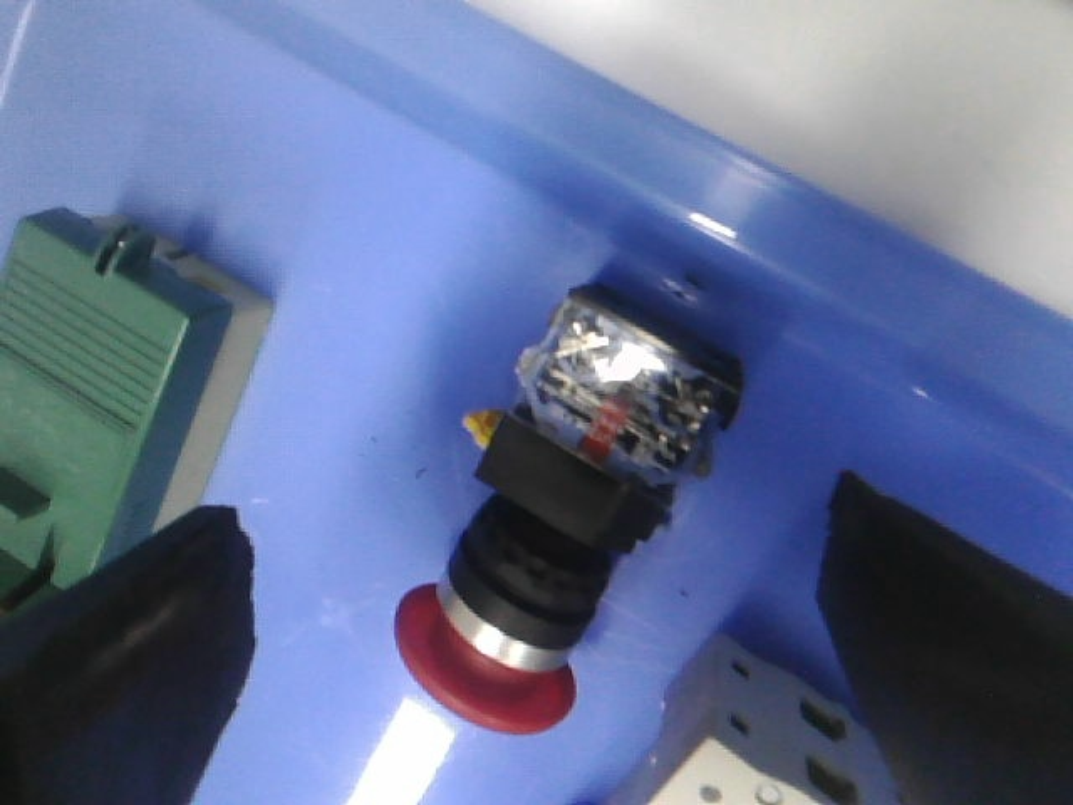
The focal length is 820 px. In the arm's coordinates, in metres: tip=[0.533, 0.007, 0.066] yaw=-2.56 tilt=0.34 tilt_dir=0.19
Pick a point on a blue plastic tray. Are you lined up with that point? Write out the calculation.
Blue plastic tray: pixel (393, 163)
Where the gripper would land: (572, 543)
Error right in the image ≈ -0.046 m
Error up in the image ≈ 0.060 m
Image right, in the arm's axes = (cos(yaw), sin(yaw)) = (cos(-2.56), sin(-2.56)) = (-0.836, -0.549)
Image up, in the arm's axes = (-sin(yaw), cos(yaw)) = (0.549, -0.836)
Move = error right * image right + error up * image up = -0.046 * (-0.836, -0.549) + 0.060 * (0.549, -0.836) = (0.071, -0.025) m
Target = tip + move = (0.533, 0.007) + (0.071, -0.025) = (0.604, -0.018) m
Length of the move = sqrt(0.071^2 + (-0.025)^2) = 0.075 m
Lined up (within 0.02 m)? 0.075 >= 0.02, so no
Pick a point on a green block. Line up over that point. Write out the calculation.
Green block: pixel (109, 339)
Where the gripper would land: (572, 543)
Error right in the image ≈ -0.084 m
Error up in the image ≈ 0.027 m
Image right, in the arm's axes = (cos(yaw), sin(yaw)) = (cos(-2.56), sin(-2.56)) = (-0.836, -0.549)
Image up, in the arm's axes = (-sin(yaw), cos(yaw)) = (0.549, -0.836)
Move = error right * image right + error up * image up = -0.084 * (-0.836, -0.549) + 0.027 * (0.549, -0.836) = (0.085, 0.024) m
Target = tip + move = (0.533, 0.007) + (0.085, 0.024) = (0.618, 0.031) m
Length of the move = sqrt(0.085^2 + 0.024^2) = 0.088 m
Lined up before moving (within 0.02 m)? 0.088 >= 0.02, so no
